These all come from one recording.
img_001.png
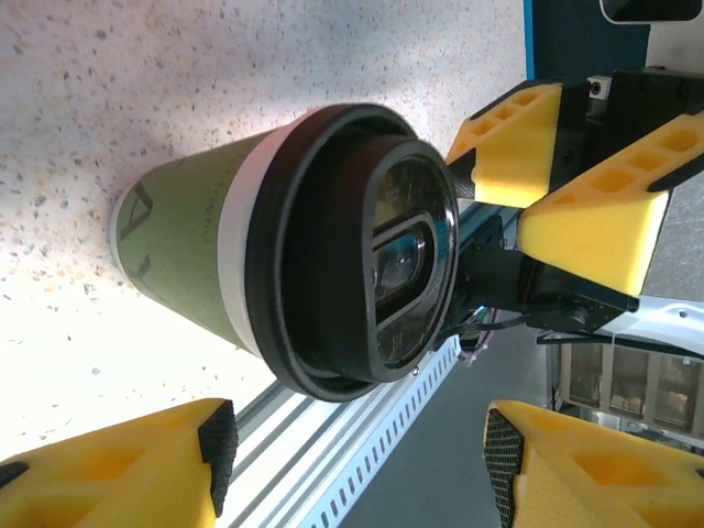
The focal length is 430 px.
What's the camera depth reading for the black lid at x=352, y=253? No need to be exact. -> 10 cm
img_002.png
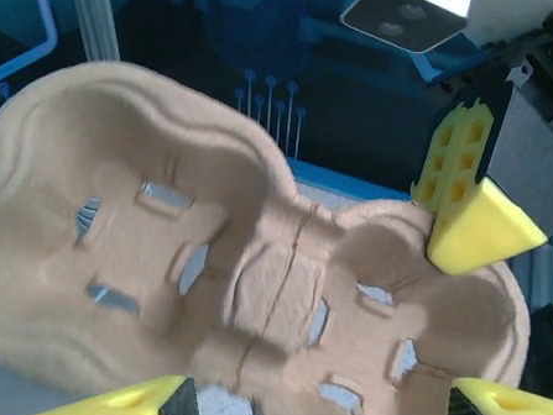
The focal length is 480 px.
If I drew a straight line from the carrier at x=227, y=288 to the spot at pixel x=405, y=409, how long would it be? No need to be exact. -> 10 cm
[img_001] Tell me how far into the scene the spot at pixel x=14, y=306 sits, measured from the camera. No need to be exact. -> 16 cm
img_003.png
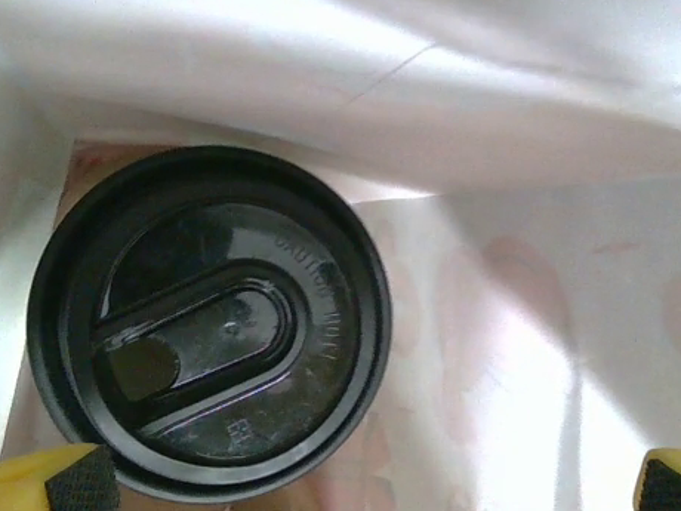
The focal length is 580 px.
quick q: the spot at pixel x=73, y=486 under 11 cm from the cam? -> yep
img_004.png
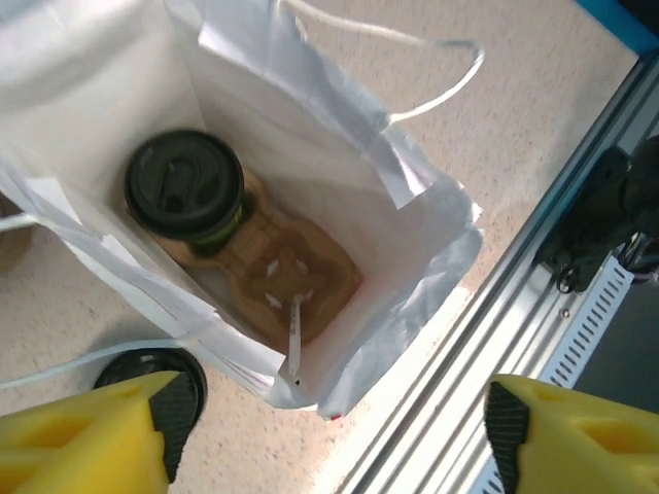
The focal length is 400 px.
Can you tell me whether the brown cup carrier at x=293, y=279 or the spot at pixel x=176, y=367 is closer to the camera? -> the spot at pixel x=176, y=367
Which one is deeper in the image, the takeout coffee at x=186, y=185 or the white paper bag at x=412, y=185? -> the takeout coffee
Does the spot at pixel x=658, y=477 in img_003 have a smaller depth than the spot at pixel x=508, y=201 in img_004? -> yep
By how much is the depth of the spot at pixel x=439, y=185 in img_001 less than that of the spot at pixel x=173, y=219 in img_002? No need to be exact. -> 6 cm
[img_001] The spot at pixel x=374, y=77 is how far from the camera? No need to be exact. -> 31 cm
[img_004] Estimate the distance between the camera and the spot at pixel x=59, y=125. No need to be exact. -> 22 cm
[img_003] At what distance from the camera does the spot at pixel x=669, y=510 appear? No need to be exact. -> 8 cm
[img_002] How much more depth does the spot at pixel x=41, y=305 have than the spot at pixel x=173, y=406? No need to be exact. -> 9 cm
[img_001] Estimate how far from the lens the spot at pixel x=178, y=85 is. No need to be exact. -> 20 cm
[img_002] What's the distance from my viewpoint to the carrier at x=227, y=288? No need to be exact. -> 16 cm
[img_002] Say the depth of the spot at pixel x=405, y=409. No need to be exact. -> 20 cm
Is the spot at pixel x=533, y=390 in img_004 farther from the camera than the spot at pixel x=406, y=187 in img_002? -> nope
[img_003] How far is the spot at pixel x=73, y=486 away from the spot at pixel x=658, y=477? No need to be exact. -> 9 cm
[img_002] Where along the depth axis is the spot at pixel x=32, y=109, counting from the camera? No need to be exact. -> 16 cm
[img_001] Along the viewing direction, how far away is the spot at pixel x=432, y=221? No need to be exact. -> 13 cm
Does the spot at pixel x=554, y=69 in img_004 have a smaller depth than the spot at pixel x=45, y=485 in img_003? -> nope
